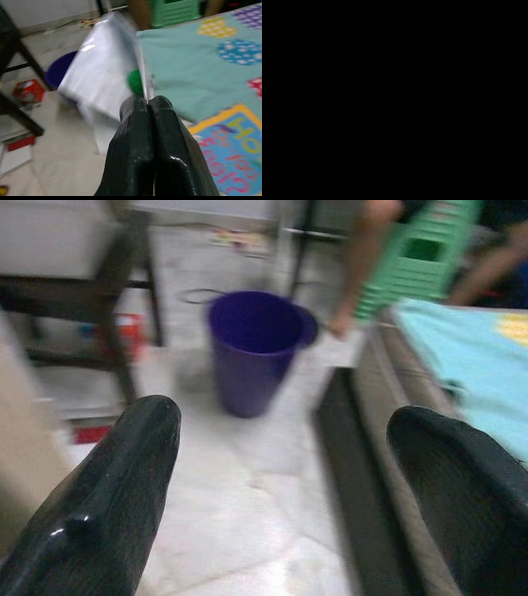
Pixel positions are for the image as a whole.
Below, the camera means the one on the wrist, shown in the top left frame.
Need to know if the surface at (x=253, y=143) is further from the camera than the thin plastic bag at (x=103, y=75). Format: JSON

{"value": true}

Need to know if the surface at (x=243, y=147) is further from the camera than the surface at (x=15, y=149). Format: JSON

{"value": false}

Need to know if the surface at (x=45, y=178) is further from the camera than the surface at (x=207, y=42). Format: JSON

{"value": true}

